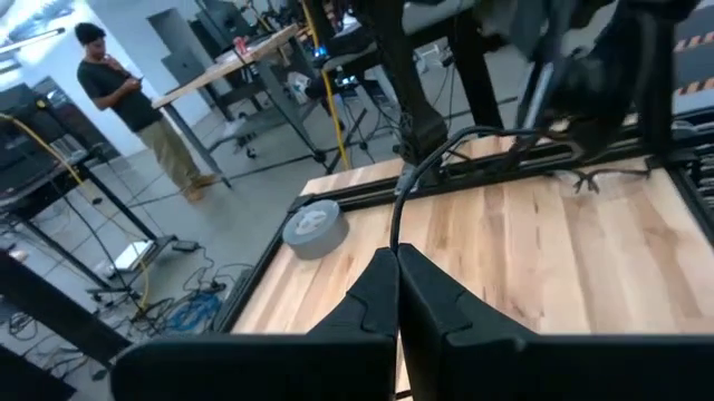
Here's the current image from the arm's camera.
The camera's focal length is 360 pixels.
1. Estimate the camera's range to the surface at (280, 103). In centimetres, please.
Approx. 289 centimeters
2. How far is the surface at (177, 163) from where the picture was taken in centimetres?
Approx. 351 centimeters
3. How much is the distance from the surface at (87, 372) to the surface at (32, 157) in centimetres?
Approx. 134 centimeters
4. between the surface at (87, 372) and the surface at (249, 23) which is further from camera
The surface at (249, 23)
5. Tell me how far into the scene the surface at (27, 100) sits, measured from the camera. In centimetres, please.
Approx. 210 centimeters
6. Along the viewing direction, how far away is the surface at (32, 157) in centimetres?
Approx. 215 centimeters
